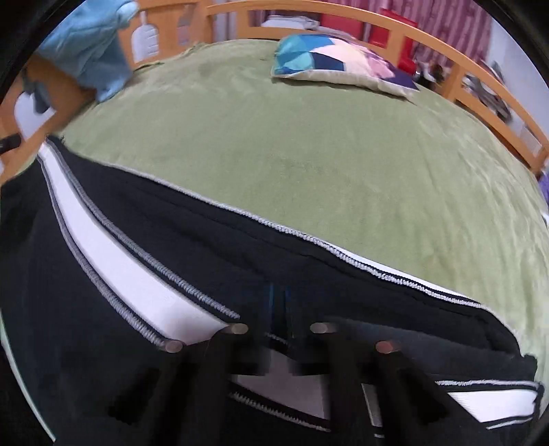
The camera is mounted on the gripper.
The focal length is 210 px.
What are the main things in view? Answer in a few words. Bed, pillow, dark garment, blue cloth, gripper
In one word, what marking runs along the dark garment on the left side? Stripe
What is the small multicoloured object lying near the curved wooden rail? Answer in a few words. A pillow
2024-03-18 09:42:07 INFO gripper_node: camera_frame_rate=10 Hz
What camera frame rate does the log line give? The log line gives a camera frame rate of 10 Hz.
Estimate depth: the pants seen at x=171, y=274. Give it in inches. 4.9 inches
Is the surface at x=372, y=213 more distant from the camera than 10 inches? True or false? false
